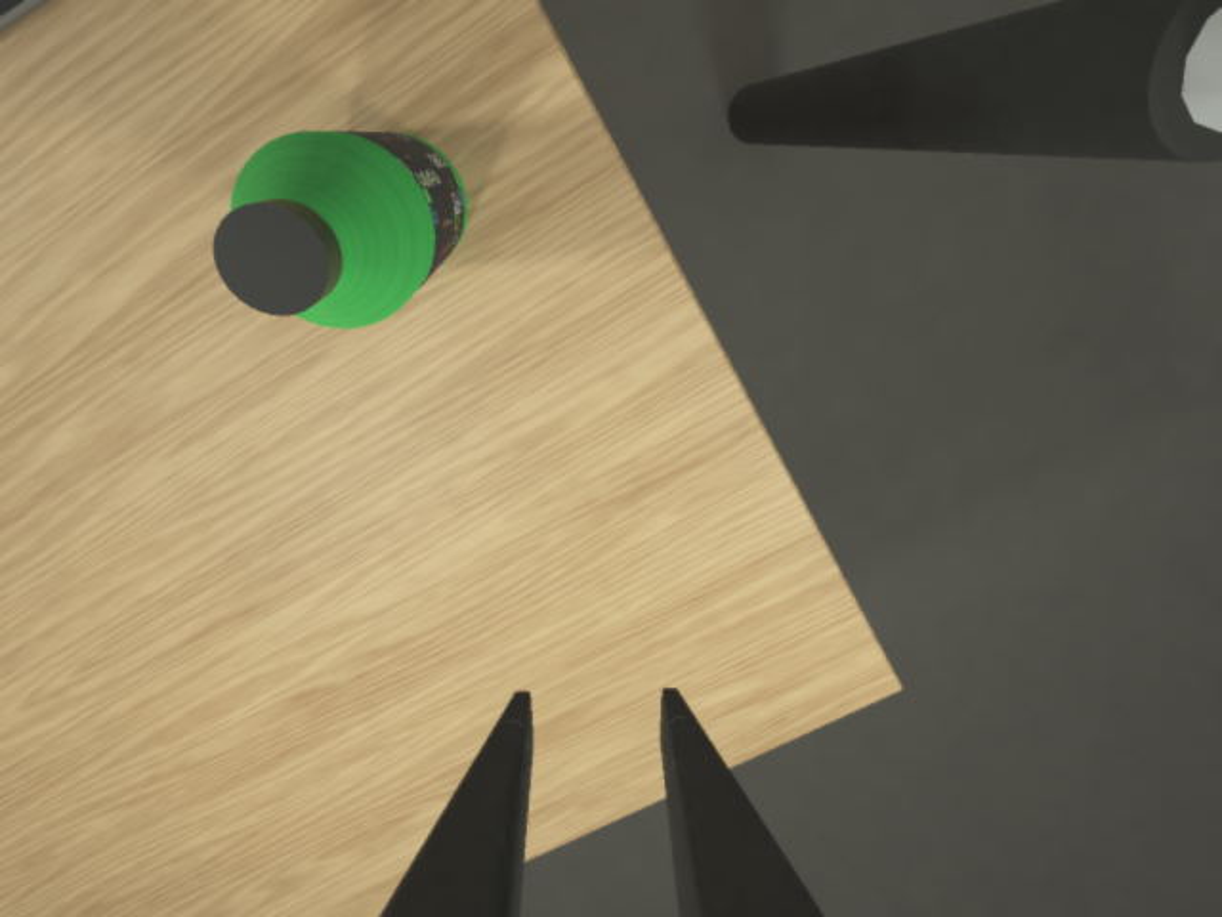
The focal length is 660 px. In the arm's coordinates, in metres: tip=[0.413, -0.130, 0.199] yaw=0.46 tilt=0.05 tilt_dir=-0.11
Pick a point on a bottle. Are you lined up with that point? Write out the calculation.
Bottle: at (350, 228)
Spot straight below the gripper: (569, 312)
Error right in the picture ≈ -0.067 m
Error up in the picture ≈ 0.061 m
Picture right, in the arm's axes = (cos(yaw), sin(yaw)) = (cos(0.46), sin(0.46)) = (0.896, 0.444)
Picture up, in the arm's axes = (-sin(yaw), cos(yaw)) = (-0.444, 0.896)
Move = error right · picture right + error up · picture up = -0.067 · (0.896, 0.444) + 0.061 · (-0.444, 0.896) = (-0.087, 0.025) m
New position = tip + move = (0.413, -0.130) + (-0.087, 0.025) = (0.326, -0.105) m
Distance to move = √((-0.087)² + 0.025²) = 0.091 m
Lined up (within 0.02 m)? 0.091 ≥ 0.02, so no
